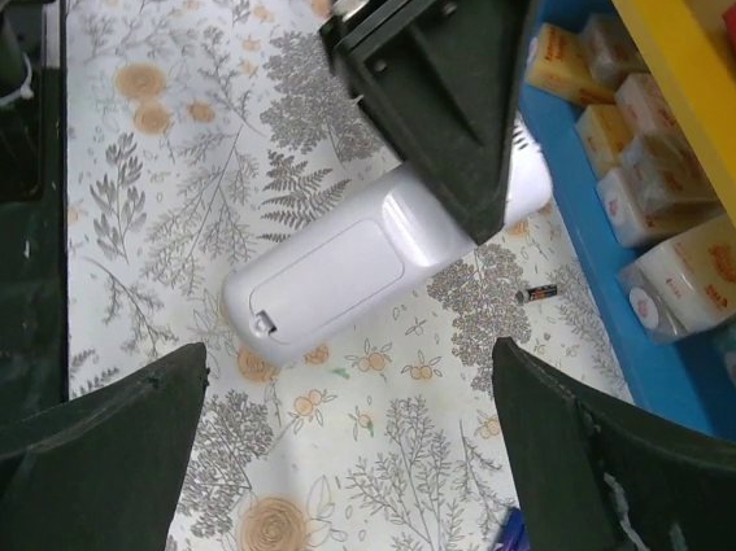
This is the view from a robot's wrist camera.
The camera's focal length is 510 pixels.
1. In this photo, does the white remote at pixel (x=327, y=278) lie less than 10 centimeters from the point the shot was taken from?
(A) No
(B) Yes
A
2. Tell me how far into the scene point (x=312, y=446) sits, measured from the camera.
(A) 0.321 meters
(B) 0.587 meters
A
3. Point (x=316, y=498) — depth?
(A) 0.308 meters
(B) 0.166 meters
A
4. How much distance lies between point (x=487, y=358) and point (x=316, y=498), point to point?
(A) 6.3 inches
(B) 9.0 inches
A
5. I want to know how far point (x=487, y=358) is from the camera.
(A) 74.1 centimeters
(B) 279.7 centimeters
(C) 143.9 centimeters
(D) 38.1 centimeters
D
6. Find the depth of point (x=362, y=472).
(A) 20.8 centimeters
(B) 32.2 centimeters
B
